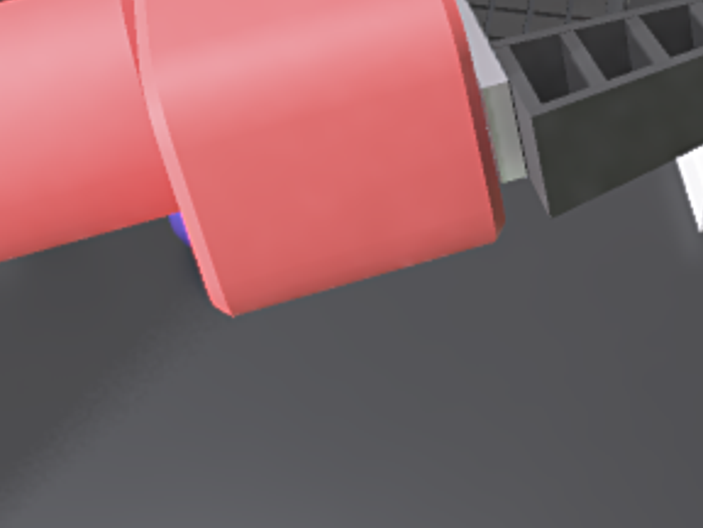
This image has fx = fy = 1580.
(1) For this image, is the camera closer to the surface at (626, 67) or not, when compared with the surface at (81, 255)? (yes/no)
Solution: Yes.
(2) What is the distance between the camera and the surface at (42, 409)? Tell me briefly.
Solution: Around 68.2 cm.
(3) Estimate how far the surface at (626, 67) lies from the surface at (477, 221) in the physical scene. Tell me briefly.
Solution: 4.3 cm
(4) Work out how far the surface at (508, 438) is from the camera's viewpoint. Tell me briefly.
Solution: Close to 65.6 cm.
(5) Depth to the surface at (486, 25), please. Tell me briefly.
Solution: Roughly 76.0 cm.
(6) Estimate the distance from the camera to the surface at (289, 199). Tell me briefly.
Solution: 30.0 cm.
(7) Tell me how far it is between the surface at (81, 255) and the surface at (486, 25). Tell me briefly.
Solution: roughly 22.1 cm
